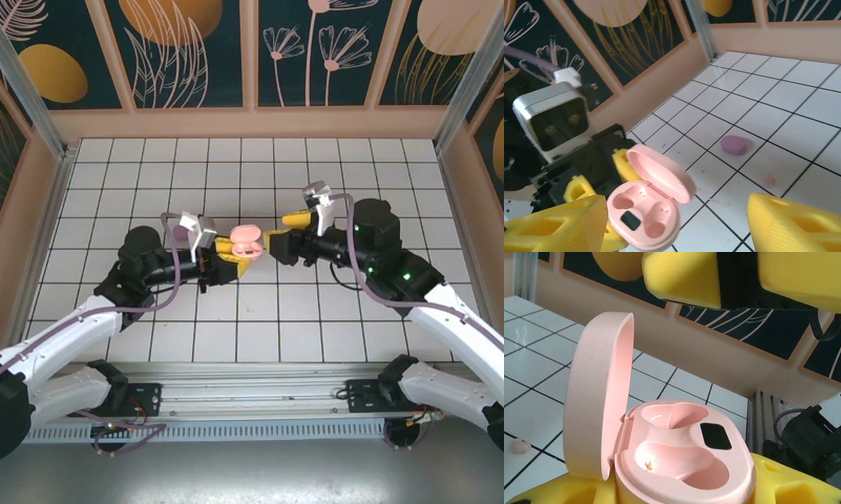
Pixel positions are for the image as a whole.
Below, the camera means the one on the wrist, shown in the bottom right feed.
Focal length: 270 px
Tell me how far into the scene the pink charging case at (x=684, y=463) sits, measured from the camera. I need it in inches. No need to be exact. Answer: 3 in
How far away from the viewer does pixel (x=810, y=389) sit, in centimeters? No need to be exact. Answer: 72 cm
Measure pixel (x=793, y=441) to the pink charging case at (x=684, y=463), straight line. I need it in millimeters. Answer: 387 mm
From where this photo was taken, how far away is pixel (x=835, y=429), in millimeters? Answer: 381 mm
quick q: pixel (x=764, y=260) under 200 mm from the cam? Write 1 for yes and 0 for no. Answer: 1
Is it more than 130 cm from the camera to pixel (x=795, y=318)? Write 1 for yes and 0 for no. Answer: 0
